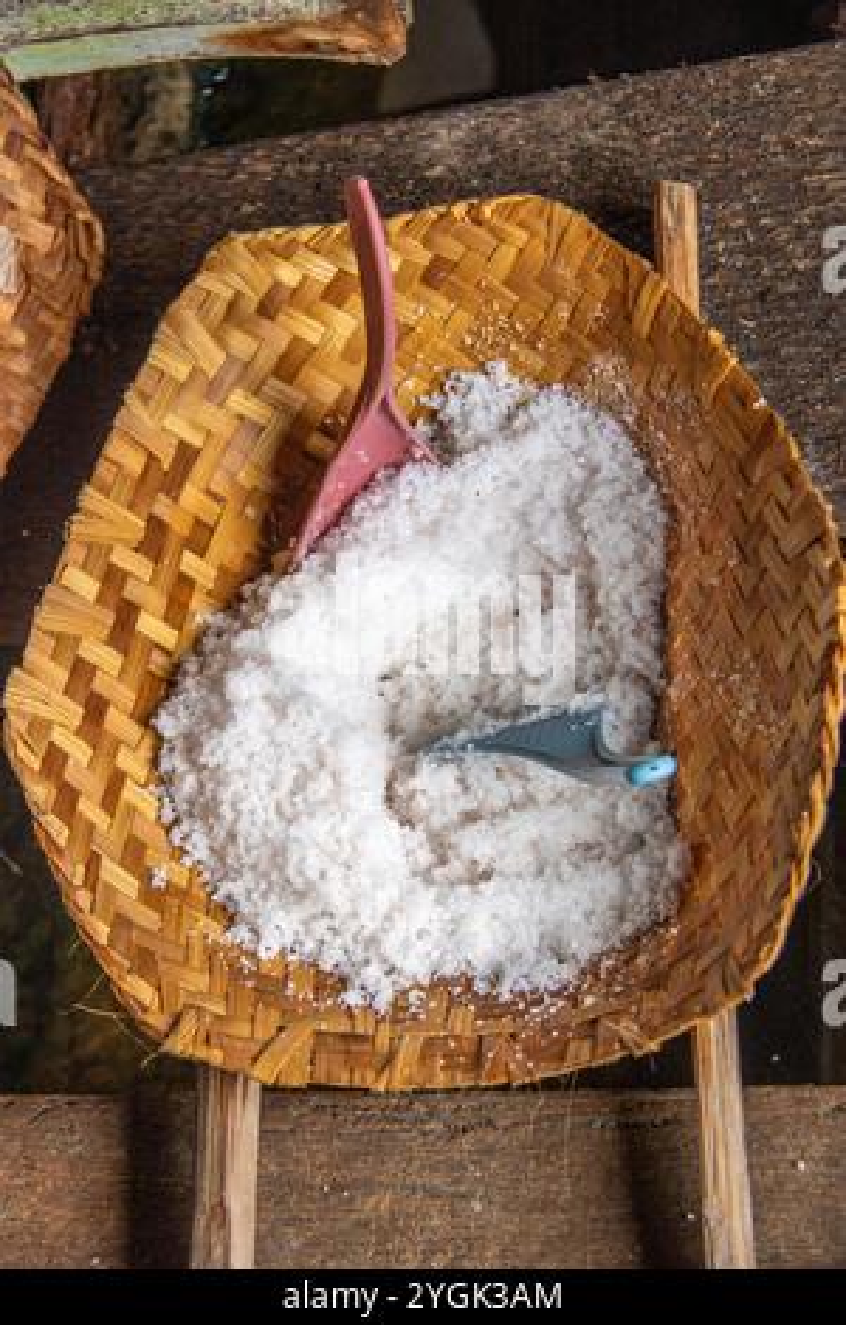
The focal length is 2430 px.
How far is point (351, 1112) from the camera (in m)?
1.274
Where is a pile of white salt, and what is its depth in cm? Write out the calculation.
Location: (415, 675)
Edges: (331, 968), (573, 398)
Size in pixels = √((573 − 331)² + (968 − 398)²) = 619 px
Physical size ≈ 30.4 cm
Depth = focal length × physical size ÷ size in pixels = 2430 × 30.4 ÷ 619 = 119.3 cm
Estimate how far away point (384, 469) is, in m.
1.234
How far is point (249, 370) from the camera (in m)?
1.237
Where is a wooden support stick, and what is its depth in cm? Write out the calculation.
Location: (723, 1027)
Edges: (664, 181), (731, 1264)
Size in pixels = √((731 − 664)² + (1264 − 181)²) = 1085 px
Physical size ≈ 53.5 cm
Depth = focal length × physical size ÷ size in pixels = 2430 × 53.5 ÷ 1085 = 119.8 cm
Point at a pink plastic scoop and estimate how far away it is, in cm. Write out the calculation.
Location: (376, 387)
Edges: (297, 565), (368, 184)
Size in pixels = √((368 − 297)² + (565 − 184)²) = 388 px
Physical size ≈ 19.3 cm
Depth = focal length × physical size ÷ size in pixels = 2430 × 19.3 ÷ 388 = 120.9 cm
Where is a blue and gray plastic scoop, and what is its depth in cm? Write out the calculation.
Location: (565, 748)
Edges: (435, 742), (675, 762)
Size in pixels = √((675 − 435)² + (762 − 742)²) = 241 px
Physical size ≈ 11.2 cm
Depth = focal length × physical size ÷ size in pixels = 2430 × 11.2 ÷ 241 = 112.9 cm
